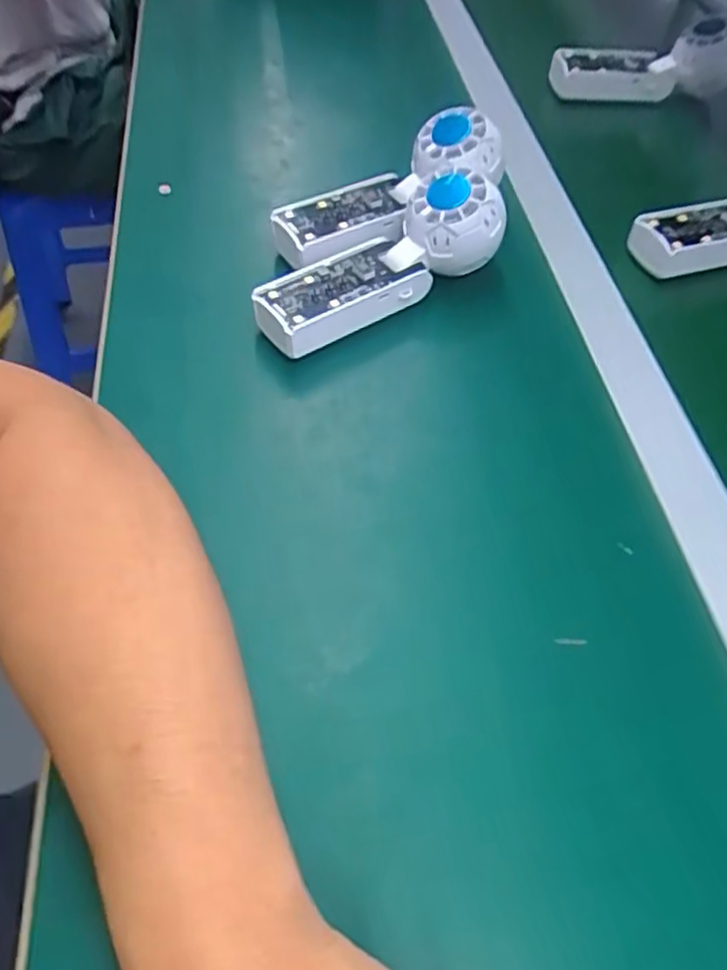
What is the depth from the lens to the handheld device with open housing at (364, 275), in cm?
42.6
